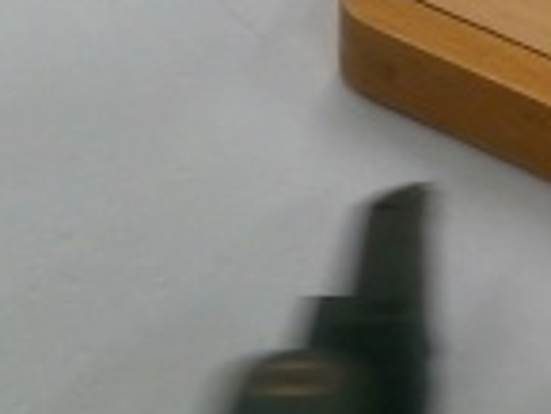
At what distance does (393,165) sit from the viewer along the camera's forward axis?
0.486 ft

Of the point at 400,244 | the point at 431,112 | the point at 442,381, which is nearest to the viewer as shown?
the point at 400,244

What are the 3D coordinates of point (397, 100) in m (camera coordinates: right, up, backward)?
(0.023, 0.019, -0.151)

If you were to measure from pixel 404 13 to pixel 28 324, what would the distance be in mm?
79

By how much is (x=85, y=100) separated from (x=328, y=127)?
4.3cm

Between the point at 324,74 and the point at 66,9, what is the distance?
0.163 feet

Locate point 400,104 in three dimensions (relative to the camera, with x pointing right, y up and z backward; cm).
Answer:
(2.3, 1.9, -15.1)

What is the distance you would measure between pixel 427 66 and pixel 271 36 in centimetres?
3.6

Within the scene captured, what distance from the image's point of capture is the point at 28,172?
151 mm

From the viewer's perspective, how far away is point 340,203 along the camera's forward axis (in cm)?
14.5

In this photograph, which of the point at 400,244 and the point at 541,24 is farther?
the point at 541,24

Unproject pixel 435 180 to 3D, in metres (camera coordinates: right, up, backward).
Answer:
(0.029, 0.005, -0.146)

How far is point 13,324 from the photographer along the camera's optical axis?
0.451ft

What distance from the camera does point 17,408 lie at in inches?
5.14

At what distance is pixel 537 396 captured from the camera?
12.5cm

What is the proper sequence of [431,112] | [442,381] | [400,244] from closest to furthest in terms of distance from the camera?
[400,244] → [442,381] → [431,112]

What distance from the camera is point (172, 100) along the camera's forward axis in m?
0.158

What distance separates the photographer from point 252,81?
0.522 feet

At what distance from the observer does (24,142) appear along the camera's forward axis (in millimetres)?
155

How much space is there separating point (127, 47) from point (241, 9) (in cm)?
2.3

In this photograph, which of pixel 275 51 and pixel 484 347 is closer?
pixel 484 347

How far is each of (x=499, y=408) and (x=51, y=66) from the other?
0.100 meters

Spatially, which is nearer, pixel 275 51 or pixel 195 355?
pixel 195 355
